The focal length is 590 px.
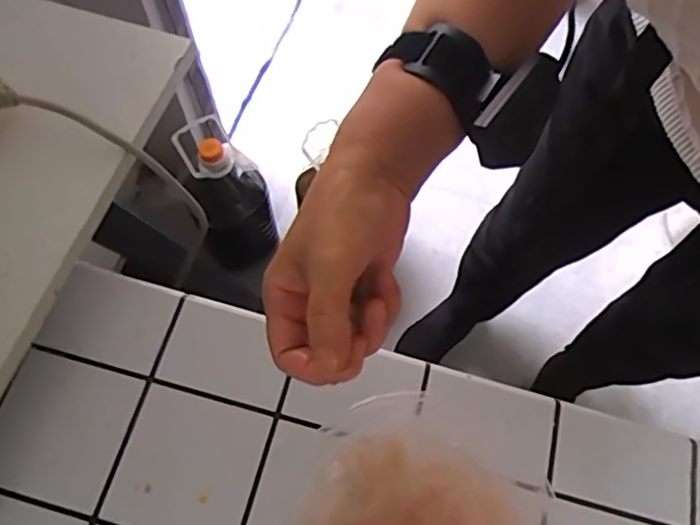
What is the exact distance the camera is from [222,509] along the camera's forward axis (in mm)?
395

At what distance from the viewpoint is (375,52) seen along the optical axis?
1385mm

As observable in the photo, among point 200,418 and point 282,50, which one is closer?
point 200,418

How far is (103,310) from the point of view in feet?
1.481

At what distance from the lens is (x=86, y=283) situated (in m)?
0.446

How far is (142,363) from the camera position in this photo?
17.86 inches

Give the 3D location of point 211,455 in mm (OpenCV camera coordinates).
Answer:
(-97, 135, 409)

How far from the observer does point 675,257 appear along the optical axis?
0.725 meters

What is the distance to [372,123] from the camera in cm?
32.3

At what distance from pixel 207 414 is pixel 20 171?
236 millimetres

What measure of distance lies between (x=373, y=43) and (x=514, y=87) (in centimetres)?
112.5

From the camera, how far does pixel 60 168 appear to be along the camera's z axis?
0.448 meters

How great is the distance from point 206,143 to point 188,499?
0.596 m

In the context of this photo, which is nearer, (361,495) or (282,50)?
(361,495)

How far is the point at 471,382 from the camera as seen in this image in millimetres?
435

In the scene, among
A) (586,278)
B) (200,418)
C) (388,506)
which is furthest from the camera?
(586,278)

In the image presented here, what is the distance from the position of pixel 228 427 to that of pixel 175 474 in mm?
46

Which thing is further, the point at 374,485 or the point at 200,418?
the point at 200,418

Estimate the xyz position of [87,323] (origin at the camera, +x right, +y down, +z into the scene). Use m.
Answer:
(-0.202, 0.047, 0.447)

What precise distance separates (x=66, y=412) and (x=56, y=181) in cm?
17.9

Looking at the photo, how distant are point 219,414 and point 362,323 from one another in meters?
0.164

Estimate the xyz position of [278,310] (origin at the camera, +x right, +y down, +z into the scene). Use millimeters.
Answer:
(-38, 25, 314)

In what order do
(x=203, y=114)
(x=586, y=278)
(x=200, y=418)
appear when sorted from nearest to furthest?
(x=200, y=418) → (x=203, y=114) → (x=586, y=278)
